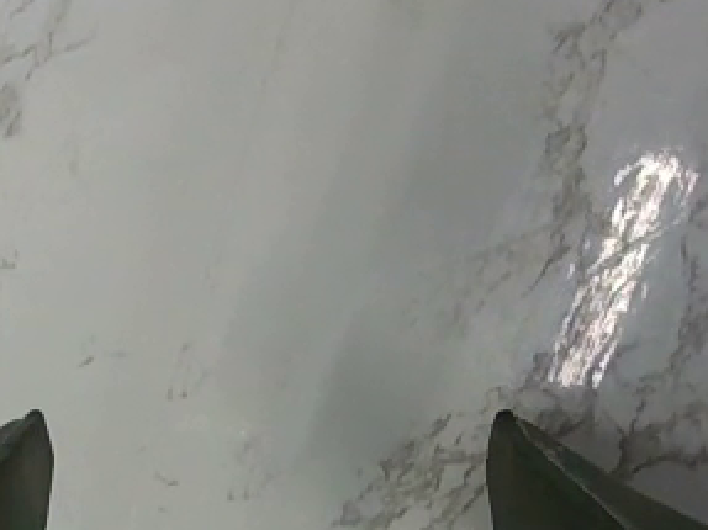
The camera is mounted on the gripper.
### Estimate depth: the spot at (405,407).
Estimated at 166 millimetres.

### Find out if the spot at (161,447) is farther than 290 millimetres from the camera
(Y/N)
N

### With the spot at (516,230) as zero, what's the depth of the spot at (252,336)?
Approximately 31 millimetres.

### What's the z-distance of the spot at (97,218) from the camera?
214 millimetres from the camera.

### how far is it the spot at (252,336) to the spot at (516,230)
Close to 58 millimetres.

### Work out how far the spot at (635,378) is from the camera's viewpoint.
Around 143 millimetres.

### In the actual world, the spot at (97,218) is how far from the spot at (635,378)?
Close to 124 millimetres.

